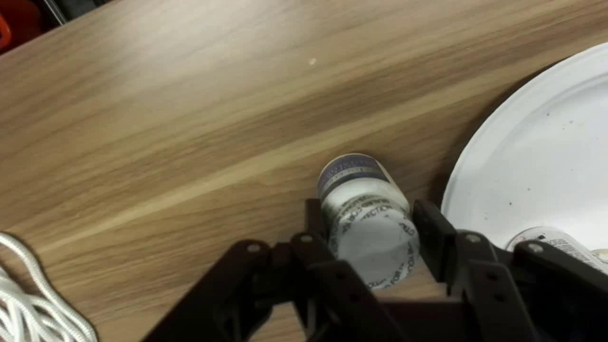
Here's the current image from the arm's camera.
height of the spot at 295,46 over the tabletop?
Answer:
0 millimetres.
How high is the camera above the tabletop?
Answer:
222 millimetres.
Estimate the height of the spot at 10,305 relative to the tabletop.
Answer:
16 millimetres.
